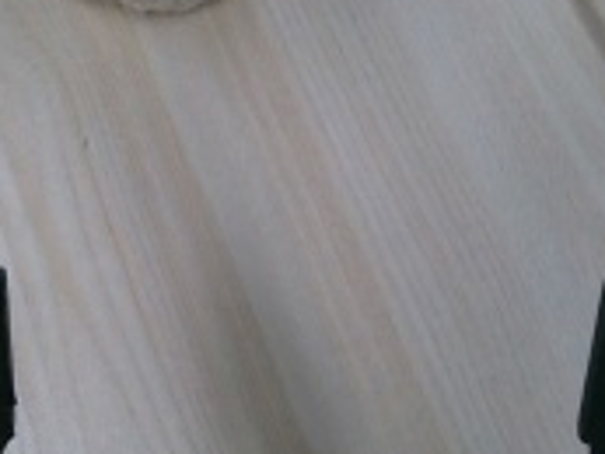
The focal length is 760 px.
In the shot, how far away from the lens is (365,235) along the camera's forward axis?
6.87 inches

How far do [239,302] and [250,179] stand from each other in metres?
0.03

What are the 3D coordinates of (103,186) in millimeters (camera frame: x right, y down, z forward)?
(-47, -9, 175)

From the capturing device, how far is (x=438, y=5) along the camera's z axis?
0.616ft

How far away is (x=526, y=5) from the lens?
189 millimetres

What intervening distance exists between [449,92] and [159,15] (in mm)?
72

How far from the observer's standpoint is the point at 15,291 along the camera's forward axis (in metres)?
0.17

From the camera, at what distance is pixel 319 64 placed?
0.18 m

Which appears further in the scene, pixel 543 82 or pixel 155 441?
pixel 543 82

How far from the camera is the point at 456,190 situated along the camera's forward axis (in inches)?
7.01

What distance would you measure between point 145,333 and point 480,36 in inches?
4.13

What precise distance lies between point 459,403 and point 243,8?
105mm

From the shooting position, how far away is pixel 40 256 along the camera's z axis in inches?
6.71

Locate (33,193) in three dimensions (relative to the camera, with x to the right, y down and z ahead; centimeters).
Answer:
(-6.3, -0.8, 17.3)

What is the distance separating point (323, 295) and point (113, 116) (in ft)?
0.21

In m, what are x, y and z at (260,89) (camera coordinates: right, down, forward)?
(-0.010, -0.033, 0.182)

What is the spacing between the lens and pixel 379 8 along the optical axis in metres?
0.19

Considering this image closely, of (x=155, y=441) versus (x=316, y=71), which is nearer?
(x=155, y=441)

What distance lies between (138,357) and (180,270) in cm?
2.2

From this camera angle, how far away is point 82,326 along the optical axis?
0.548 feet
